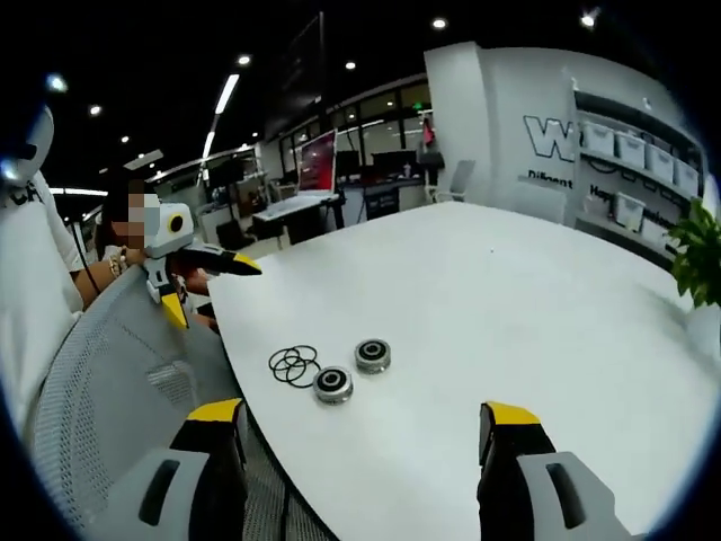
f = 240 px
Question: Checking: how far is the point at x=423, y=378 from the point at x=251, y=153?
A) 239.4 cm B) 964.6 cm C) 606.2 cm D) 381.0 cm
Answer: C)

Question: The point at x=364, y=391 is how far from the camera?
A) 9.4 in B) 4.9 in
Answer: A)

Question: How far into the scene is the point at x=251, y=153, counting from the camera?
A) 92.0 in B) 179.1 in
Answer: B)

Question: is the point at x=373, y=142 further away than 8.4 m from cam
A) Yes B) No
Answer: B)

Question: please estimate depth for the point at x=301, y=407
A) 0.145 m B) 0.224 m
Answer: B)

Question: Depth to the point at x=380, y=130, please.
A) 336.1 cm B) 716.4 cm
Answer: A)

